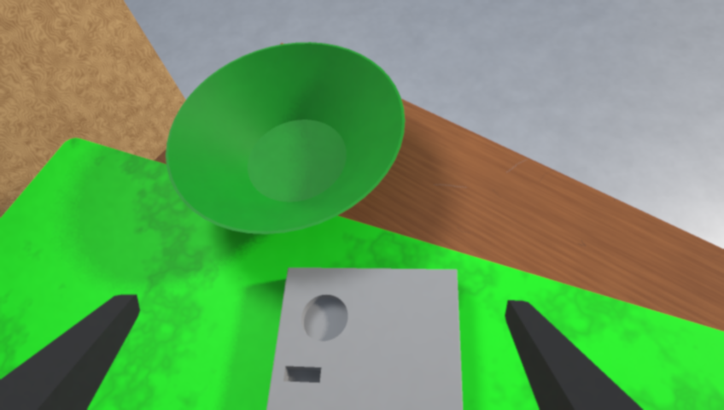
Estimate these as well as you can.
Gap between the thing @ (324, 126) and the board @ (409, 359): 2.5 centimeters
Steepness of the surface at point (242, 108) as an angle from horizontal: 41°
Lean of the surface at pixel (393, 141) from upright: 46°
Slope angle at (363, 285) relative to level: 0°
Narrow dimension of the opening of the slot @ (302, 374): 0.8 centimeters
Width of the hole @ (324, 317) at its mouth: 2.5 centimeters
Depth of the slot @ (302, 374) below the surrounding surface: 0.9 centimeters
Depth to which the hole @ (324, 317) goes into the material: 0.6 centimeters
